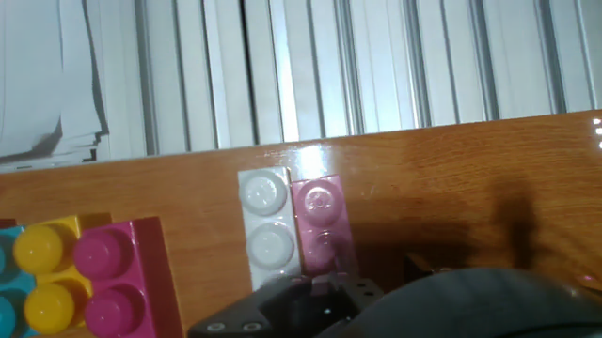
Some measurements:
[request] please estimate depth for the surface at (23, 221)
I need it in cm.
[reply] 28.3 centimetres
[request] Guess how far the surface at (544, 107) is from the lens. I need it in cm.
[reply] 28.3 centimetres
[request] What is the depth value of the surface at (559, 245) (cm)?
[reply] 27.4 centimetres
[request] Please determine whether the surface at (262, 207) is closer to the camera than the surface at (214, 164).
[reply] yes
